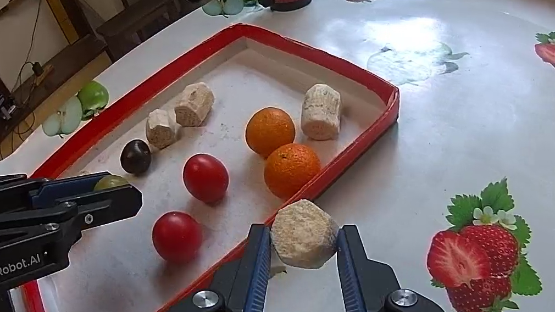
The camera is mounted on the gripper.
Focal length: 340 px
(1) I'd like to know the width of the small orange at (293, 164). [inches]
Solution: The small orange at (293, 164): about 1.4 in.
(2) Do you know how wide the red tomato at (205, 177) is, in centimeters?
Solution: Around 3.2 cm across.
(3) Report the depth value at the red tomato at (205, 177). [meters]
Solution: 0.209 m from the camera.
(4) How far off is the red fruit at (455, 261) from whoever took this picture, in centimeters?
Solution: Close to 17.2 cm.
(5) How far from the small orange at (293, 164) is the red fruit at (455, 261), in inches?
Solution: Straight line: 4.4 in.
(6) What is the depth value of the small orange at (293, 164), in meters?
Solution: Its depth is about 0.199 m.
